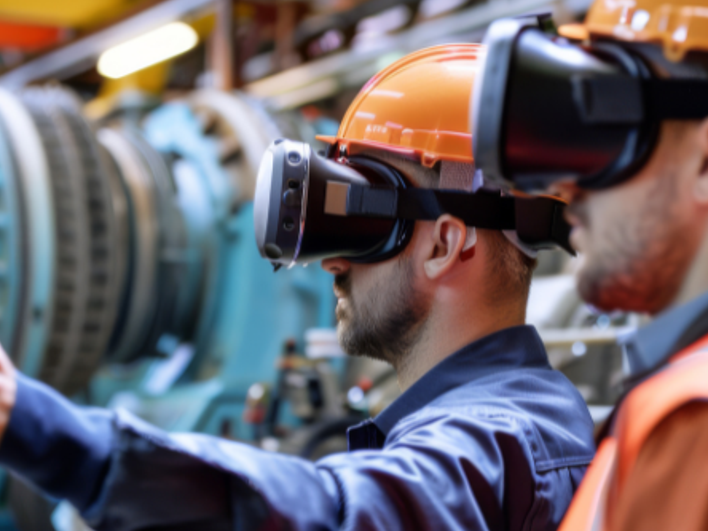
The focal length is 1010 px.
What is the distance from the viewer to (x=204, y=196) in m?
4.09

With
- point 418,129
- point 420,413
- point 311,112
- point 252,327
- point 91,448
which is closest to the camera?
point 91,448

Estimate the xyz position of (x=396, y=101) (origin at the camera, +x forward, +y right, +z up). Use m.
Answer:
(1.42, 0.06, 0.23)

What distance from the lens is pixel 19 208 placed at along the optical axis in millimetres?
3612

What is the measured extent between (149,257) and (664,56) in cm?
330

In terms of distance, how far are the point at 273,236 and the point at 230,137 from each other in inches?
116

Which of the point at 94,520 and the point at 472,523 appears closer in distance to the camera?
the point at 94,520

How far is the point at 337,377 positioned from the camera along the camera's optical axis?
12.6 ft

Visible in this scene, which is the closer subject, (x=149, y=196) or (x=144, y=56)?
(x=149, y=196)

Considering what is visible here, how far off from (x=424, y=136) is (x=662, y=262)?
0.63 metres

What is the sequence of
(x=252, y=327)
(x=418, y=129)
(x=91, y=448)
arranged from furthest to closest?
(x=252, y=327) → (x=418, y=129) → (x=91, y=448)

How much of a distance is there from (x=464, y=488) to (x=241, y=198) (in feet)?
10.2

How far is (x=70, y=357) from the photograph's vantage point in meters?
3.72

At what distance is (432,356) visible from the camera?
136 centimetres

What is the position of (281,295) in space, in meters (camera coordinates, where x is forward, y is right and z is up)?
(4.02, -0.29, -0.12)

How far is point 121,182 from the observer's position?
13.1 feet

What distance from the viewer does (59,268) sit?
142 inches

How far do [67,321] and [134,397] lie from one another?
52 centimetres

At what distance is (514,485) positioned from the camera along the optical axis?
107cm

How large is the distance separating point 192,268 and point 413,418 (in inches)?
117

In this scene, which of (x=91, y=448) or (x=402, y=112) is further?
(x=402, y=112)

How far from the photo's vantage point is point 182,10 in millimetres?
5269

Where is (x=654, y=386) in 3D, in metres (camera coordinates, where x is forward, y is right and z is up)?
(0.71, 0.21, -0.08)
